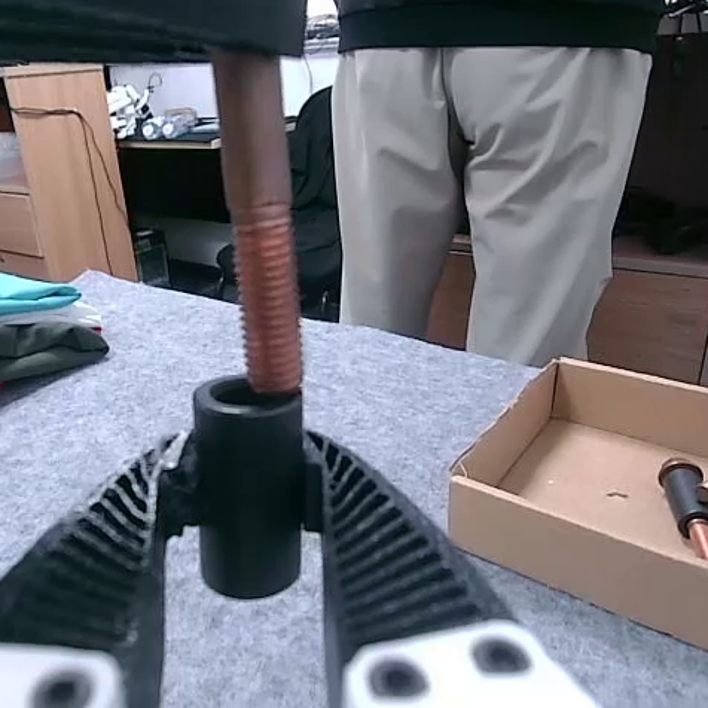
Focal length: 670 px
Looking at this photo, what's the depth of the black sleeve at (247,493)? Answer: approximately 115 mm
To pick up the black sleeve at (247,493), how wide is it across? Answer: approximately 20 mm
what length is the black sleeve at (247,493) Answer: approximately 39 mm
